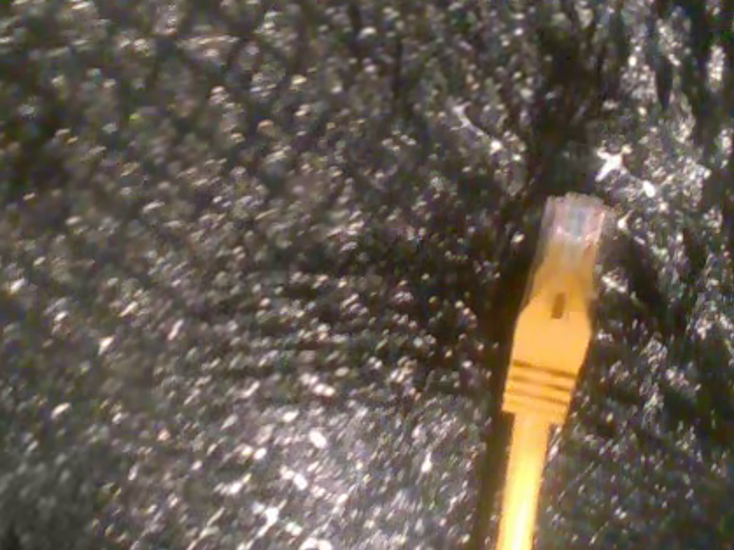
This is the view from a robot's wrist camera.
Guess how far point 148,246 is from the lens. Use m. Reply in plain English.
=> The range from the camera to point 148,246 is 0.186 m.
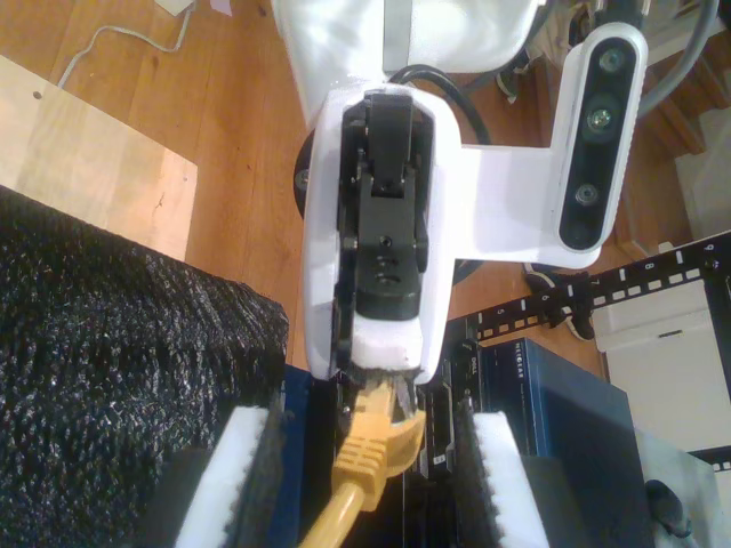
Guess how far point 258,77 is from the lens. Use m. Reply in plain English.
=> The range from the camera to point 258,77 is 2.252 m.
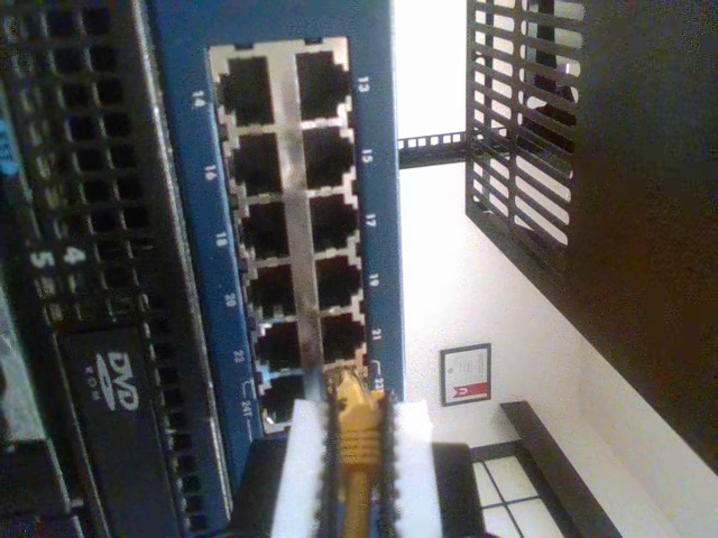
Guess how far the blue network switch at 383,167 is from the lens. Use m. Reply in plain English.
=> The range from the camera to the blue network switch at 383,167 is 0.139 m.
